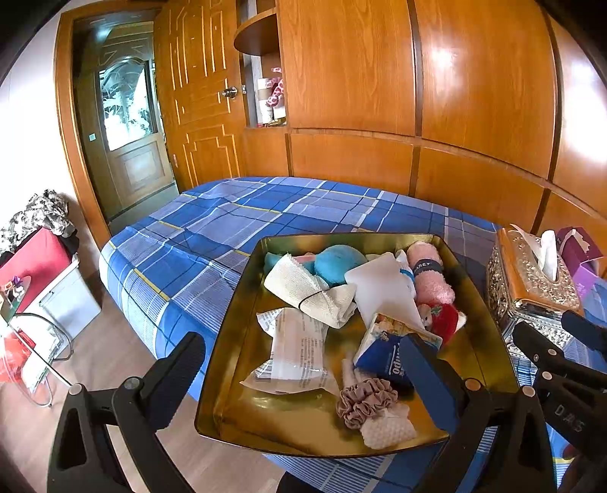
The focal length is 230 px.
The camera is separated from the mauve scrunchie at pixel <366, 401> by 15 centimeters.
The image puts the teal plush at pixel <337, 261> at a depth of 25 centimeters.
The depth of the tied white cloth roll at pixel <303, 288> is 25 centimeters.
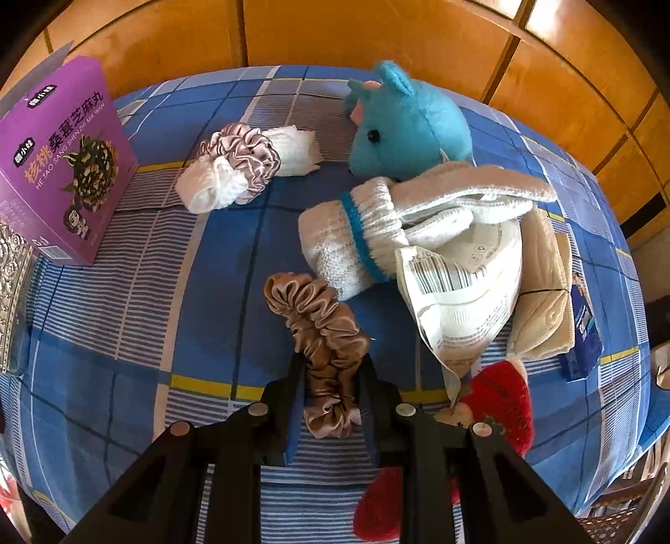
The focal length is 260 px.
The camera is separated from the white cloth at pixel <213, 186> by 24 centimeters.
The image puts the blue plush mouse at pixel <411, 125> at a depth of 20 centimeters.
The depth of the bronze satin scrunchie at pixel <318, 317> is 11 centimeters.
